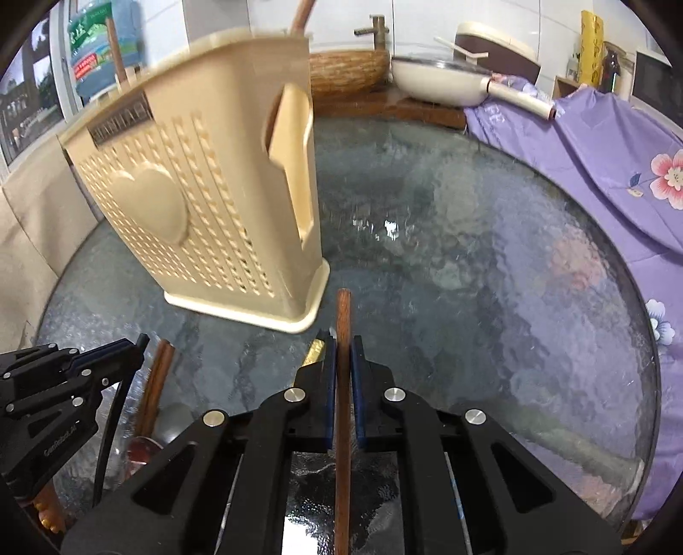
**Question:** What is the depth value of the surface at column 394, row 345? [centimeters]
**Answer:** approximately 15.4 centimeters

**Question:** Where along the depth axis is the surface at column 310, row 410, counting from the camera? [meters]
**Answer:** approximately 0.069 meters

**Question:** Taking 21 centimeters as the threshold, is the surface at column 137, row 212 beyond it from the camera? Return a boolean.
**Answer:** false

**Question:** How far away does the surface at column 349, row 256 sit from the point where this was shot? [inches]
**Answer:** approximately 8.1 inches

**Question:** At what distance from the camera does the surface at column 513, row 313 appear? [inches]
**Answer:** approximately 6.3 inches

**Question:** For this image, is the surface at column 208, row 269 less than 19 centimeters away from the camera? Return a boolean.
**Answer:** true

